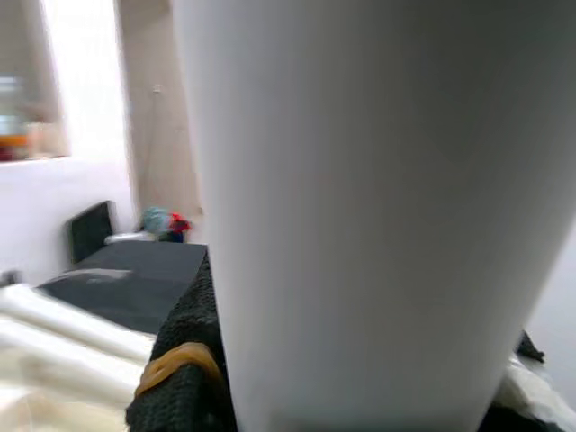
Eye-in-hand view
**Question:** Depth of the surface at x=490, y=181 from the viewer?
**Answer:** 4 cm.

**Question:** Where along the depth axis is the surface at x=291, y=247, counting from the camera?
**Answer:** 5 cm.

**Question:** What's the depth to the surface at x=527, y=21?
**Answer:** 4 cm.

